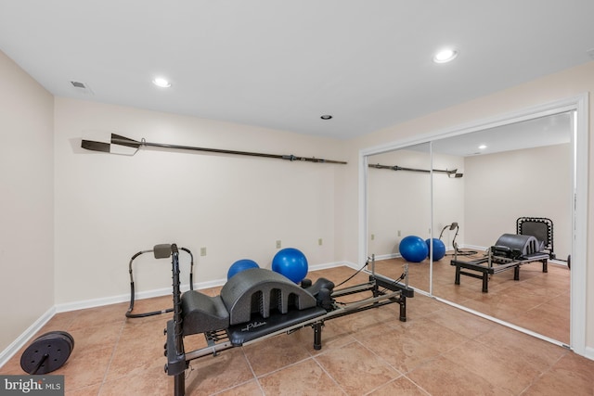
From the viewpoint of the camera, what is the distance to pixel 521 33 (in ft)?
5.59

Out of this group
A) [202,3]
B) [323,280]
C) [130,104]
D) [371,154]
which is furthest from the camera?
[371,154]

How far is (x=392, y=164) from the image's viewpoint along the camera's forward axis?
414 cm

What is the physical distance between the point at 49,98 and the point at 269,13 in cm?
290

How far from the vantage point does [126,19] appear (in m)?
1.60

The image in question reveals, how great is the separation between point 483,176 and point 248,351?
343cm

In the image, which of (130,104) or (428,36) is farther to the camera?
(130,104)

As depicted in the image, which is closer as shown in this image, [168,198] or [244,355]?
[244,355]

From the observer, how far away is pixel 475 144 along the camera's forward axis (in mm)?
2949

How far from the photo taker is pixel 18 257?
214cm

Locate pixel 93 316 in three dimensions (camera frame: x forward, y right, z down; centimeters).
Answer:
(268, -238, 139)

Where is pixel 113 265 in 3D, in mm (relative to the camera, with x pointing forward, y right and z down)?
(3020, -2405, 889)

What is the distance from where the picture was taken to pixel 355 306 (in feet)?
7.54

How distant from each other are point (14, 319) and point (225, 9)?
3172mm

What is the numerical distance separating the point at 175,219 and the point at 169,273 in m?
0.78

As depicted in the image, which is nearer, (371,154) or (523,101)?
(523,101)

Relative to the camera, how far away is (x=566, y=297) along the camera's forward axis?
2.37 metres

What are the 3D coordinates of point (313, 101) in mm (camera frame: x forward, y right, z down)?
(2957, 209, -1240)

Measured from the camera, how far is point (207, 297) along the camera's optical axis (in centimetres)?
195

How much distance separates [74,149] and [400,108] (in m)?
4.20

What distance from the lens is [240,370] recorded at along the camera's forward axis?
1.84 metres

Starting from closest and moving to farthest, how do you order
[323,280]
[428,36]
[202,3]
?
[202,3] → [428,36] → [323,280]

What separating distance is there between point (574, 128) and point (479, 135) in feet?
2.61
